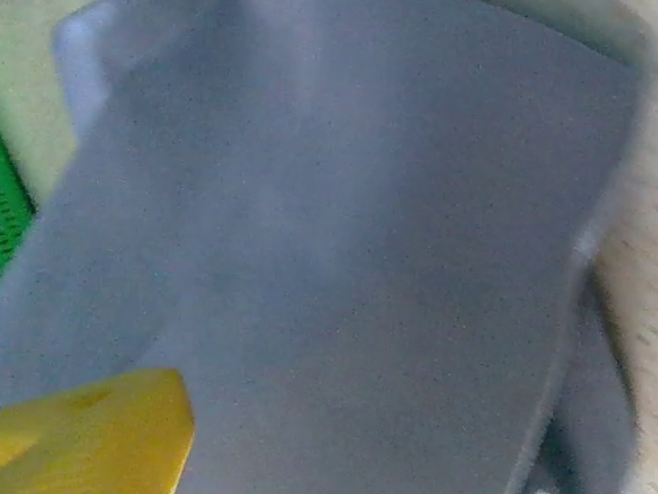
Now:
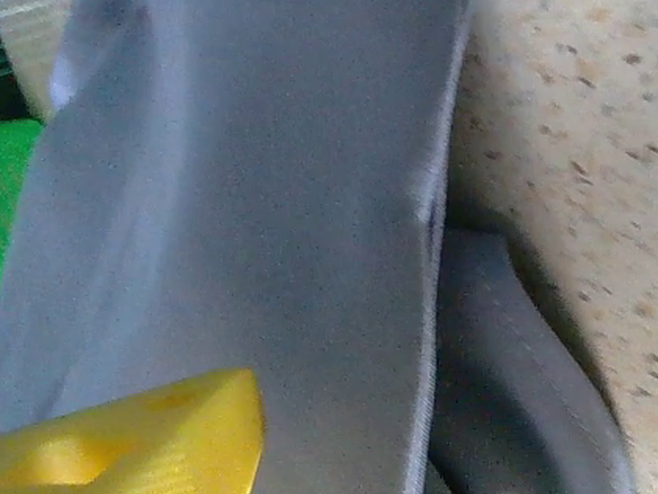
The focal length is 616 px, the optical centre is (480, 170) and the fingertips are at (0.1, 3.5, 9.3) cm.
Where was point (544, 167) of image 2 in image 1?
[646, 234]
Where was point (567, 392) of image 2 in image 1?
[612, 412]
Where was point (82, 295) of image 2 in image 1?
[172, 253]
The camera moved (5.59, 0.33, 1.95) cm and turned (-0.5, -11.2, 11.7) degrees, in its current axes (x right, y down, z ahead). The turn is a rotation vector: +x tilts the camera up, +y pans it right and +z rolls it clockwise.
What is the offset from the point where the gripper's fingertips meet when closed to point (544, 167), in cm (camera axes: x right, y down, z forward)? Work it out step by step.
Same point in image 1: (646, 234)
Lens distortion: small
Corrected for the turn = (646, 234) rotated by (0.5, 11.2, -11.7) degrees = (793, 183)
Parallax in x = 793 - 544 = 249 px
Pixels from centre = 793 - 480 = 313 px
Depth = (focal length * move right - pixels from centre * move ahead) / parallax = (616 * 5.59 - 313 * 1.95) / 249 = (3443.44 - 610.35) / 249 = 2833.09 / 249 = 11.4 cm
Right of the camera = (x - centre x) * depth / focal length = (544 - 480) * 11.4 / 616 = 1.2 cm
Down from the camera = (y - centre y) * depth / focal length = (167 - 170) * 11.4 / 616 = -0.1 cm
Offset = (right, down, depth) - fingertips = (1.2, -0.1, 11.4) - (0.1, 3.5, 9.3) = (1.1, -3.6, 2.1) cm
Is that point where the fingertips would close? no
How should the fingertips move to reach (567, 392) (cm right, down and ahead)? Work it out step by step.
Same point in image 1: (612, 412)
Lens distortion: small
Corrected for the turn = (612, 412) rotated by (0.5, 11.2, -11.7) degrees = (794, 376)
Parallax in x = 794 - 567 = 227 px
Pixels from centre = 794 - 480 = 314 px
Depth = (focal length * move right - pixels from centre * move ahead) / parallax = (616 * 5.59 - 314 * 1.95) / 227 = (3443.44 - 612.3) / 227 = 2831.14 / 227 = 12.5 cm
Right of the camera = (x - centre x) * depth / focal length = (567 - 480) * 12.5 / 616 = 1.8 cm
Down from the camera = (y - centre y) * depth / focal length = (392 - 170) * 12.5 / 616 = 4.5 cm
Offset = (right, down, depth) - fingertips = (1.8, 4.5, 12.5) - (0.1, 3.5, 9.3) = (1.7, 1.0, 3.2) cm
Is that point where the fingertips would close? no
